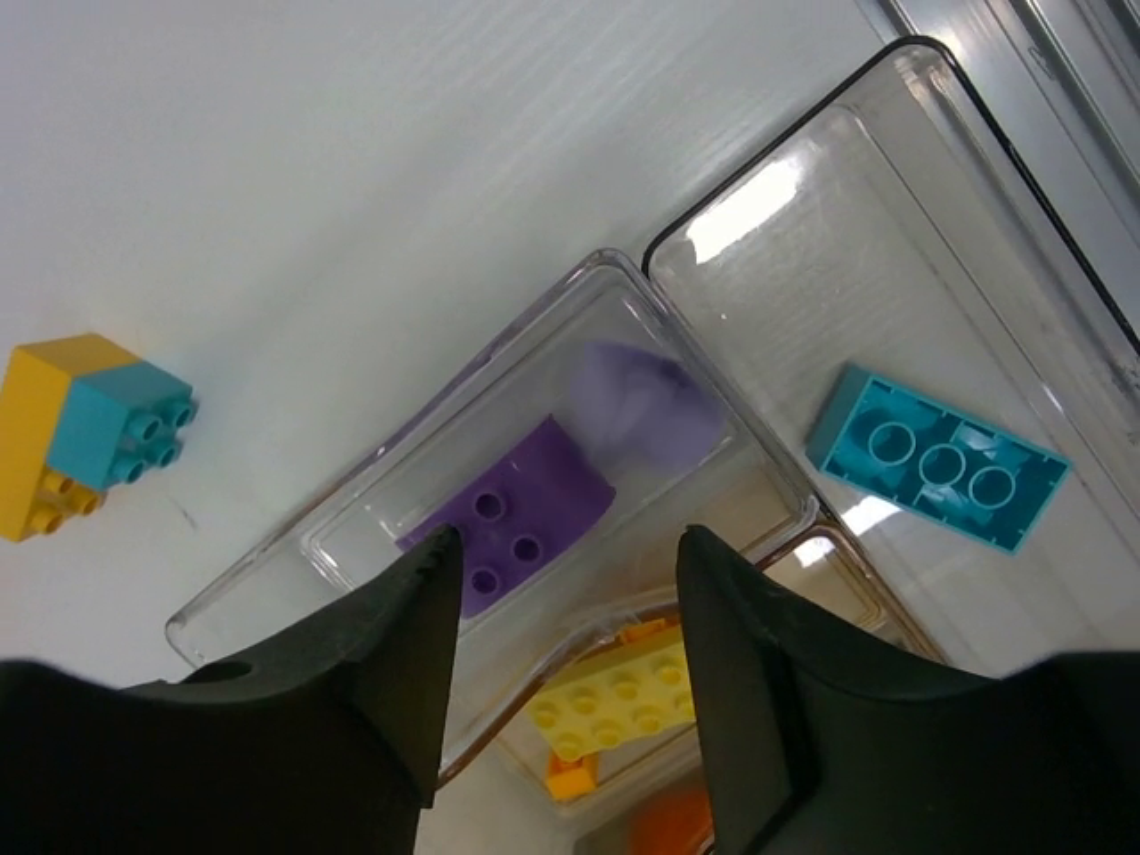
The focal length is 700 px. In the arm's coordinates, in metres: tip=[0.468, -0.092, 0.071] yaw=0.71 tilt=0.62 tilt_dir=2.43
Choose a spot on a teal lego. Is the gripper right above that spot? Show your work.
Teal lego: at (887, 440)
Where the gripper would land: (591, 470)
Gap right in the picture ≈ 0.086 m
Gap up in the picture ≈ 0.008 m
Picture right, in the arm's axes = (cos(yaw), sin(yaw)) = (cos(0.71), sin(0.71)) = (0.758, 0.652)
Picture up, in the arm's axes = (-sin(yaw), cos(yaw)) = (-0.652, 0.758)
Move = gap right · picture right + gap up · picture up = 0.086 · (0.758, 0.652) + 0.008 · (-0.652, 0.758) = (0.060, 0.062) m
Target = tip + move = (0.468, -0.092) + (0.060, 0.062) = (0.528, -0.030) m
Length of the move = √(0.060² + 0.062²) = 0.086 m
Lined up (within 0.02 m)? 0.086 ≥ 0.02, so no
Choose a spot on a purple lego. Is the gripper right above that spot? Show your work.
Purple lego: at (524, 512)
Where the gripper would land: (591, 470)
Gap right in the picture ≈ -0.017 m
Gap up in the picture ≈ -0.009 m
Picture right, in the arm's axes = (cos(yaw), sin(yaw)) = (cos(0.71), sin(0.71)) = (0.758, 0.652)
Picture up, in the arm's axes = (-sin(yaw), cos(yaw)) = (-0.652, 0.758)
Move = gap right · picture right + gap up · picture up = -0.017 · (0.758, 0.652) + (-0.009) · (-0.652, 0.758) = (-0.007, -0.018) m
Target = tip + move = (0.468, -0.092) + (-0.007, -0.018) = (0.461, -0.110) m
Length of the move = √((-0.007)² + (-0.018)²) = 0.019 m
Lined up (within 0.02 m)? 0.019 < 0.02, so yes
